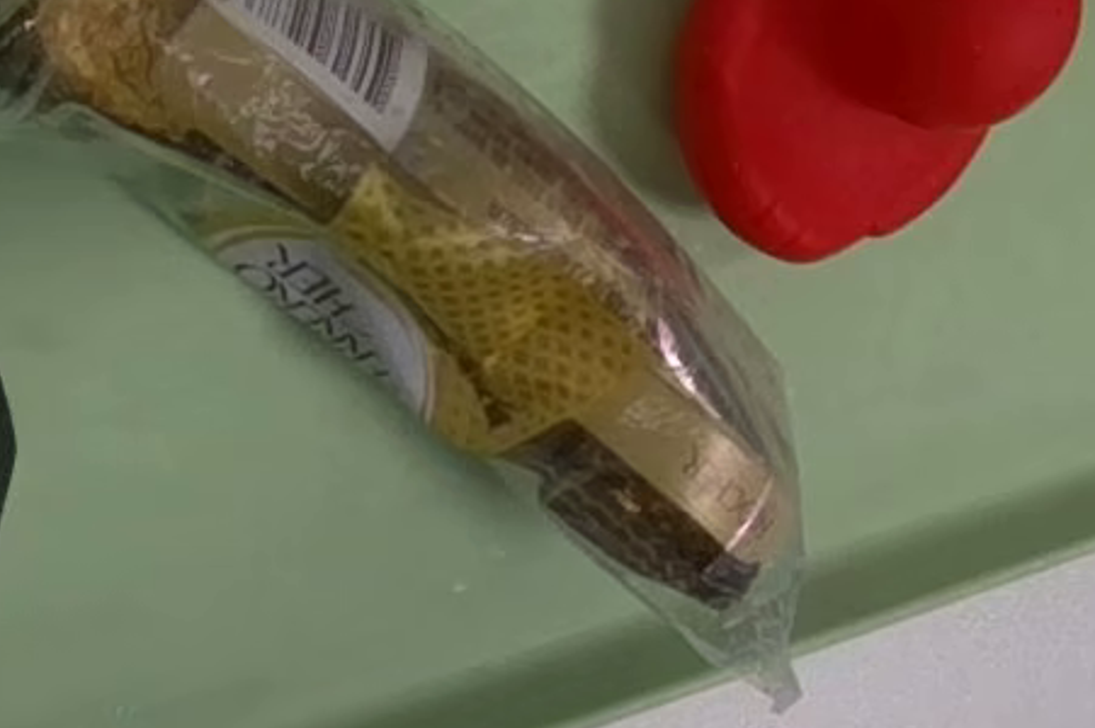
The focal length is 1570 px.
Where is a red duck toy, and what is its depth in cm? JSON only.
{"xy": [882, 25], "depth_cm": 18.5}
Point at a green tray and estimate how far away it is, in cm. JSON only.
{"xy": [299, 620], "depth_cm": 21.3}
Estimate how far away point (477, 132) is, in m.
0.17
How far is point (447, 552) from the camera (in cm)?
21.9
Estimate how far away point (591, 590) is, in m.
0.23
